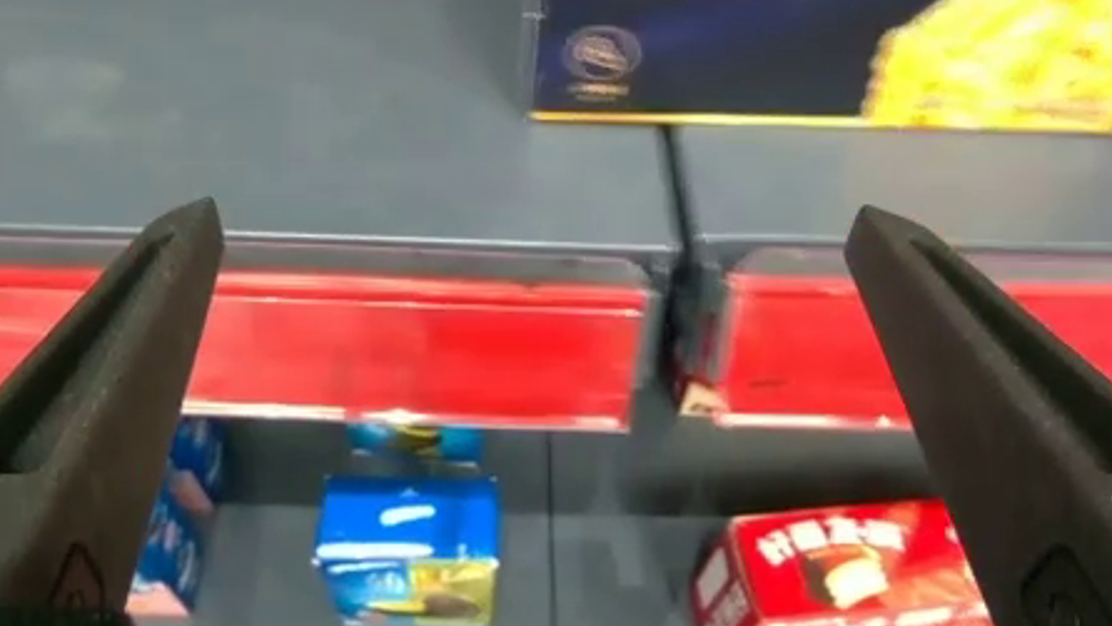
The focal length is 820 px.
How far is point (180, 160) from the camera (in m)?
0.218
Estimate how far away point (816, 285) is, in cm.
19.4
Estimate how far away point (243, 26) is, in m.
0.254
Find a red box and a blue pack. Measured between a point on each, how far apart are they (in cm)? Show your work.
Red box: at (838, 582), depth: about 44.3 cm
Blue pack: at (405, 544), depth: about 43.3 cm
Difference across the image: about 23.7 cm
Depth difference = 44.3 - 43.3 = 1.0 cm
Distance = sqrt(difference across the image^2 + depth difference^2) = sqrt(23.7^2 + 1.0^2) = 23.7 cm
